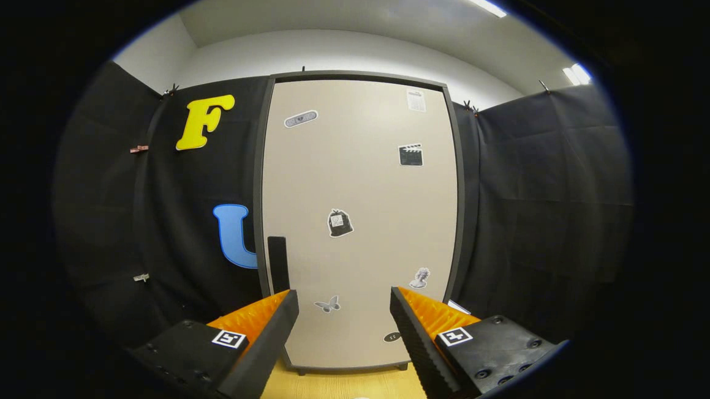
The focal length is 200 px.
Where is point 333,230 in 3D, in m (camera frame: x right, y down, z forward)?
(-0.034, 0.056, 0.312)

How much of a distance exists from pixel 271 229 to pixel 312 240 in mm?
72

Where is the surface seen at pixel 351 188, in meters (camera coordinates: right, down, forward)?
(-0.005, -0.019, 0.314)

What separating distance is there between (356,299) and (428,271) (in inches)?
5.53

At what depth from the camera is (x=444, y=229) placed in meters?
0.322

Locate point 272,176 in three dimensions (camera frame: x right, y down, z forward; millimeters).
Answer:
(-133, -44, 306)

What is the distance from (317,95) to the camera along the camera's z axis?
31.2 cm

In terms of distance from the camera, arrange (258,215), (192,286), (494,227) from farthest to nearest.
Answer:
(494,227)
(192,286)
(258,215)

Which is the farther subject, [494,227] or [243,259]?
[494,227]

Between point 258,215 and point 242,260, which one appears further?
point 242,260

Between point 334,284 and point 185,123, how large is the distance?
1008mm

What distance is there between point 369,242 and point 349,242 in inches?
1.24

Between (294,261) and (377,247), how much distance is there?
0.139 meters

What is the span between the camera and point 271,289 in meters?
0.301

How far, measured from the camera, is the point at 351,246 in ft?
1.029

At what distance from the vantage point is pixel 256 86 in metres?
0.724

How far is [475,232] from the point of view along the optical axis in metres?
0.891

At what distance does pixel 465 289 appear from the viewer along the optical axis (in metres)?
0.863

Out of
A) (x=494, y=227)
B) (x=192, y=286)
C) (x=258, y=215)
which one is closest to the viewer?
(x=258, y=215)

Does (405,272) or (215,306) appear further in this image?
(215,306)

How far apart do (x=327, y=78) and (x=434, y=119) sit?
0.218 meters

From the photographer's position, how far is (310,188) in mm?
310

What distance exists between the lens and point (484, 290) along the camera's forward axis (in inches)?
30.20
